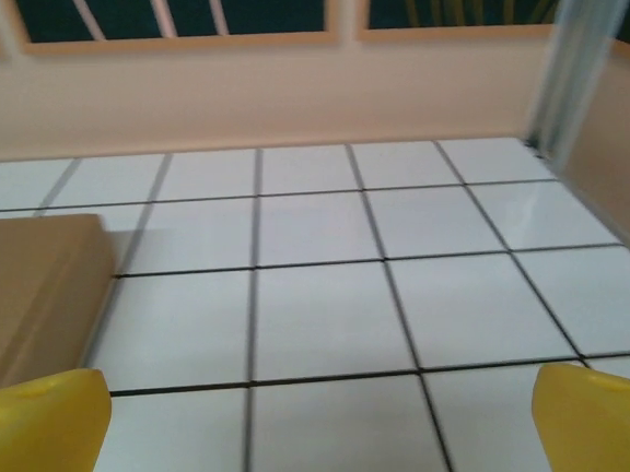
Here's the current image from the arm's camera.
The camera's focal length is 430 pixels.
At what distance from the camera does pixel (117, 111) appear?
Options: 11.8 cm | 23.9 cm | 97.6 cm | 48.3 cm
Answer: 48.3 cm
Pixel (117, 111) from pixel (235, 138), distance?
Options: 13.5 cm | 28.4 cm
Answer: 13.5 cm
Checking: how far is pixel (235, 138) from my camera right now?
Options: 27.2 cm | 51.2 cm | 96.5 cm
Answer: 51.2 cm
